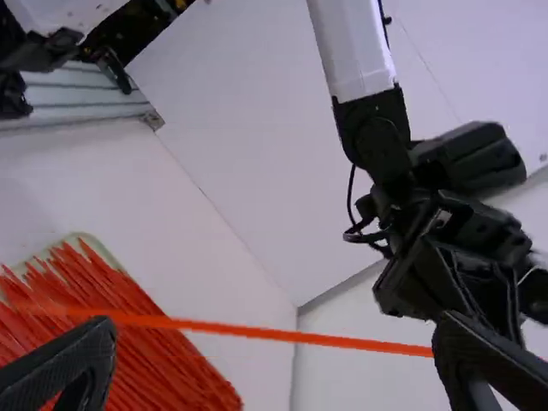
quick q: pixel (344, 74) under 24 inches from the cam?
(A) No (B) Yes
(B)

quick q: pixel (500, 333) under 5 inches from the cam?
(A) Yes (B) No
(B)

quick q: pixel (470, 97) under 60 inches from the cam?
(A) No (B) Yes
(B)

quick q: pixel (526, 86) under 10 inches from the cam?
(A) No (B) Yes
(A)

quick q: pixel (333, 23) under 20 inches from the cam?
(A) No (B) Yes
(B)

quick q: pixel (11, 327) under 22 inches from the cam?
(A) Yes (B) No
(A)

